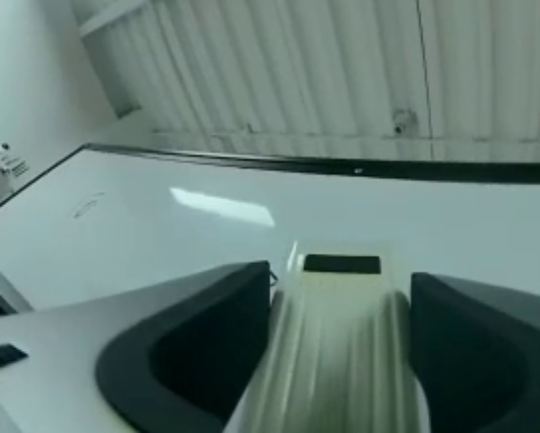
Q1. How far does pixel (94,84) lie from the point of view of this shot (centimetres)? Just the number.
A1. 253.8

Q2. Say the depth of pixel (100,36). In centimetres, please. Just the number.
A2. 239.3

Q3. Which one is more in the foreground, pixel (265,217) or pixel (179,122)?
A3. pixel (265,217)

Q4. How much distance separates the camera from pixel (487,116) (centimetres)? Just the number.
A4. 106.0

Q5. Say how much deeper pixel (477,80) sits than pixel (419,169). In centimetres, please. Just the number.
A5. 78.9

Q6. For the log: distance between pixel (487,116) and pixel (94,84) (centimetres)? Just the number.
A6. 312.9

